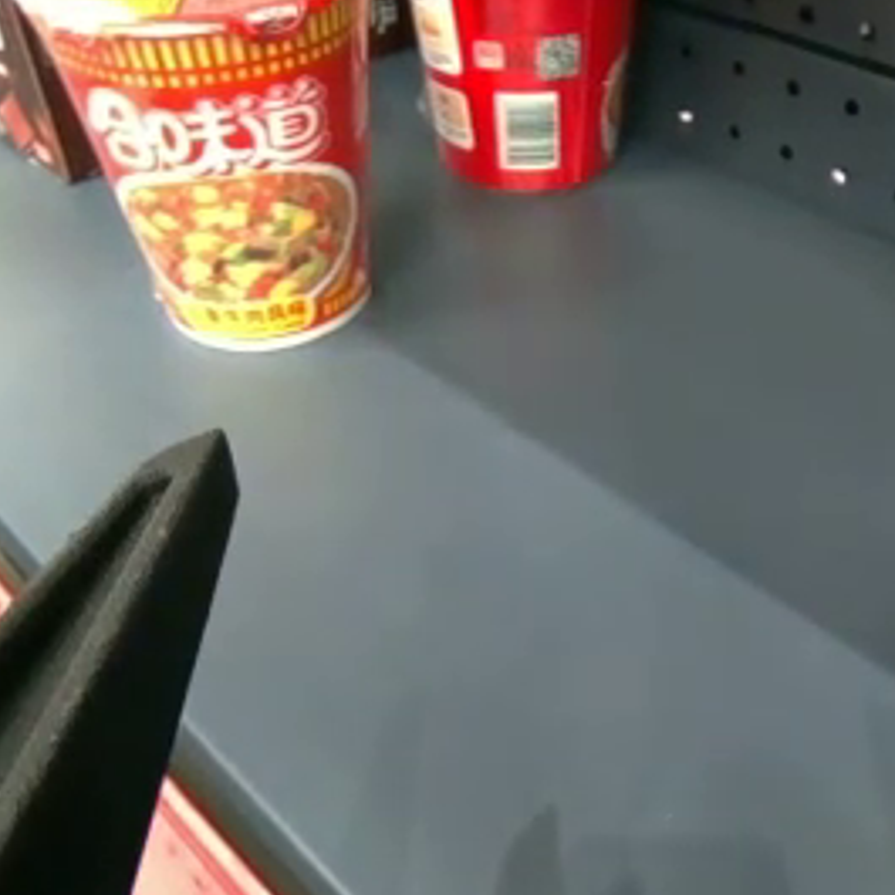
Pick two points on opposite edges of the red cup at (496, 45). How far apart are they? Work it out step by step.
True size ~ 7.4 cm
Endpoints: (420, 45), (629, 45)
Apparent size = 629 - 420 = 209 px
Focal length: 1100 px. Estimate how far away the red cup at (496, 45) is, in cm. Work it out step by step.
Depth = focal length * true size / apparent size = 1100 * 7.4 / 209 = 38.9 cm
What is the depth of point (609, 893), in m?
0.215
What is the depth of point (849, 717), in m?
0.241
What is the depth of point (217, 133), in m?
0.286
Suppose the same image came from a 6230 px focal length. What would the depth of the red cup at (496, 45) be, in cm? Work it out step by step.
Depth = focal length * true size / apparent size = 6230 * 7.4 / 209 = 220.6 cm
